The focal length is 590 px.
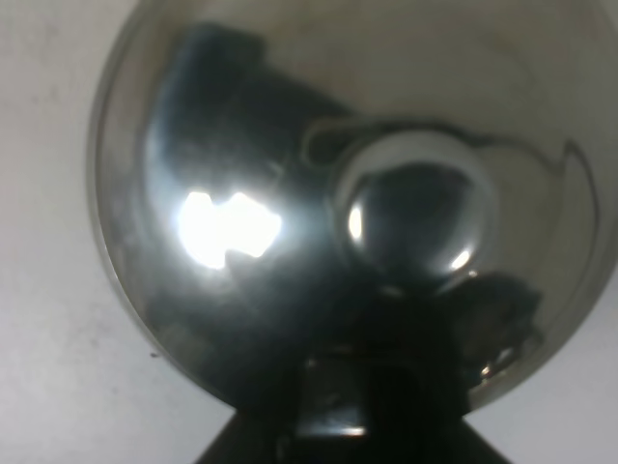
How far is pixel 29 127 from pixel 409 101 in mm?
110

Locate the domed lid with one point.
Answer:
(319, 214)

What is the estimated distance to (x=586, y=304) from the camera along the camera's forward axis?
0.186 metres

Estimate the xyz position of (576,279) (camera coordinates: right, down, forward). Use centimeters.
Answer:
(8.2, 1.4, 18.4)

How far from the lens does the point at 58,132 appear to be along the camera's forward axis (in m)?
0.172

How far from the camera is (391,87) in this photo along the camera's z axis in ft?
0.565

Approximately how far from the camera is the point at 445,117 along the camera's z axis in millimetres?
174

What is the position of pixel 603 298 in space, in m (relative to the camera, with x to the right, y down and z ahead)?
(0.092, 0.020, 0.187)

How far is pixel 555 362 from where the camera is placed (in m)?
0.189

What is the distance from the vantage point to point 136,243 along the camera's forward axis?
0.172m

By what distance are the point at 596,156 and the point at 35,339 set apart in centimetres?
17.8

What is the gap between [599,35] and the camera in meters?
0.177

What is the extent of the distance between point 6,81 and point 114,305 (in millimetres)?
71

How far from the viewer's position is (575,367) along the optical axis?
189 millimetres

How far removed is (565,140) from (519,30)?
0.116ft
